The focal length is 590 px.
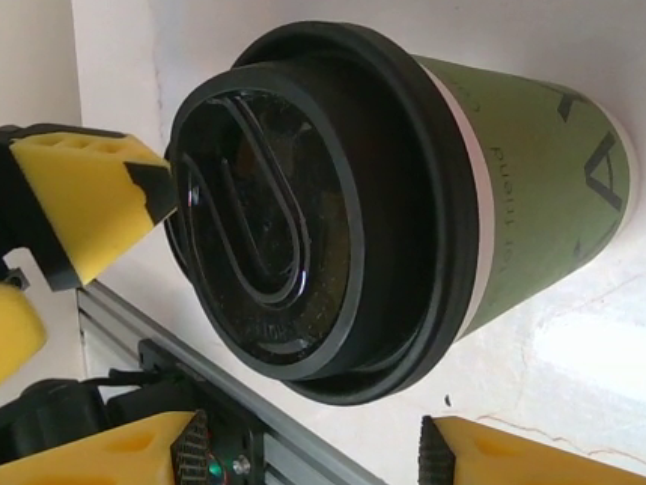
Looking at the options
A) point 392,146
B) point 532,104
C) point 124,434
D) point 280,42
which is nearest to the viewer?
point 124,434

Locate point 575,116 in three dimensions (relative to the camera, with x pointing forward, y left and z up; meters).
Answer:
(0.170, -0.072, 0.036)

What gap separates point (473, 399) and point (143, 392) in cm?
28.7

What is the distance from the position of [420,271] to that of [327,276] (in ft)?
0.06

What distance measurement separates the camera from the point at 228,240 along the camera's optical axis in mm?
140

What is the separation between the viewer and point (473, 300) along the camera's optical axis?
12.3cm

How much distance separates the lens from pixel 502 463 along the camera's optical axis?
7.5 cm

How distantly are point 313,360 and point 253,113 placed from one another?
0.05 metres

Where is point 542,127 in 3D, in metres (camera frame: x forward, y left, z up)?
(0.151, -0.056, 0.029)

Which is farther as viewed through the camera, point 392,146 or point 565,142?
point 565,142

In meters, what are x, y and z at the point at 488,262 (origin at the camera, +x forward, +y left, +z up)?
(0.122, -0.034, -0.004)

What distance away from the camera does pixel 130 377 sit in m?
0.51

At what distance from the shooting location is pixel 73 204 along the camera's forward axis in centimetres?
20.2

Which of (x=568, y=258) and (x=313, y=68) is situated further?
(x=568, y=258)

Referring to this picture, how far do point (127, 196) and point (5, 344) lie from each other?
8.4 centimetres

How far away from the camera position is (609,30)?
0.19 m

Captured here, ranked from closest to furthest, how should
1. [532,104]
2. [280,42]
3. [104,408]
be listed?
[280,42], [532,104], [104,408]

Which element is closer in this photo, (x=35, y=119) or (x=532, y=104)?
(x=532, y=104)

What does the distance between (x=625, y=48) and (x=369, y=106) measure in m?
0.12

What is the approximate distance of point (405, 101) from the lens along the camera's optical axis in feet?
0.36

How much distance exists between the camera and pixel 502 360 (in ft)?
0.79

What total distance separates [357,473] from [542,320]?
161 mm

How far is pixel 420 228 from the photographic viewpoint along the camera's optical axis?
112 millimetres
